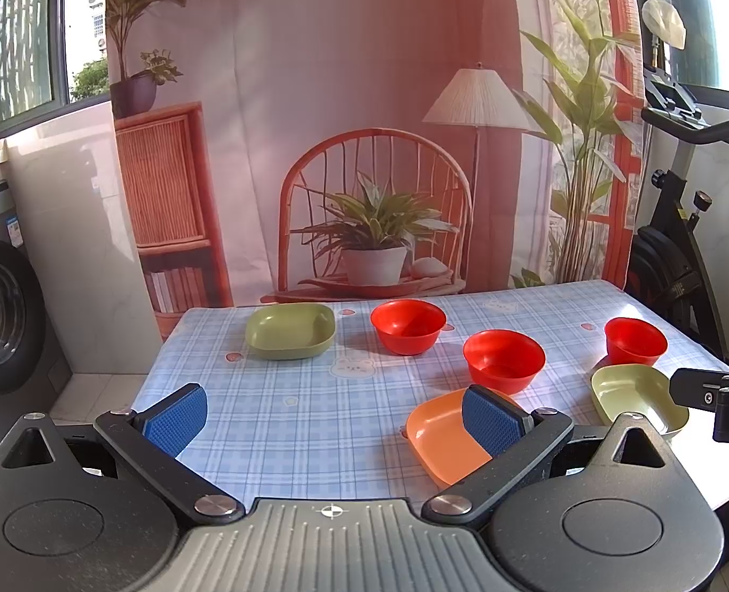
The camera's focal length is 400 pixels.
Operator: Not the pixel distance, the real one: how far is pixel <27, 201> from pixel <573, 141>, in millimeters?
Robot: Around 1710 millimeters.
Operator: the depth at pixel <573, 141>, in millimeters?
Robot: Around 800 millimeters.
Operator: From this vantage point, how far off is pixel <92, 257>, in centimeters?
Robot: Around 115.9 centimeters.
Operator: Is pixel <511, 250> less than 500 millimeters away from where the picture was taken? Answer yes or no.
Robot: No.
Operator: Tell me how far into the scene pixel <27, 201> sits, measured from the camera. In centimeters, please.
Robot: Around 102.3 centimeters.
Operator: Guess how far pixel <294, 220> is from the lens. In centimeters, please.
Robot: Around 82.1 centimeters.
